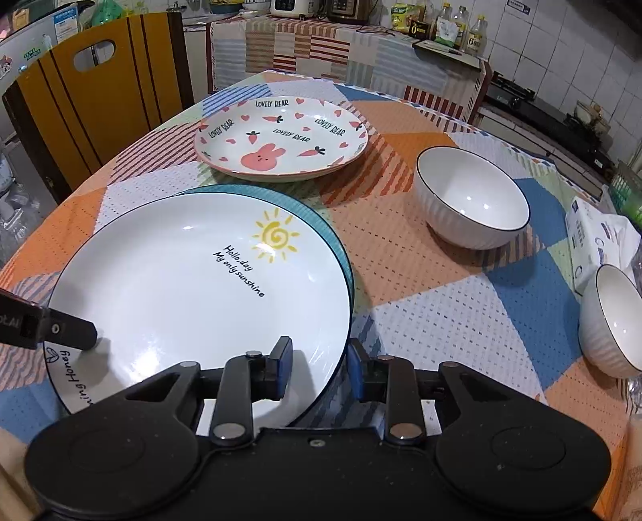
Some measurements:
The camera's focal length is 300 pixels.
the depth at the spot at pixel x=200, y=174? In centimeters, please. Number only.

30.5

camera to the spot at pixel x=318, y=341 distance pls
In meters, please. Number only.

0.158

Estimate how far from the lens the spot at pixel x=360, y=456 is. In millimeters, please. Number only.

52

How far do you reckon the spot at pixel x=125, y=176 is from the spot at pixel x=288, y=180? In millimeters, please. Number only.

221

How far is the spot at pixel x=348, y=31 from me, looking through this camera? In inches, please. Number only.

35.8

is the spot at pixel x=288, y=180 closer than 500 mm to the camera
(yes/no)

yes

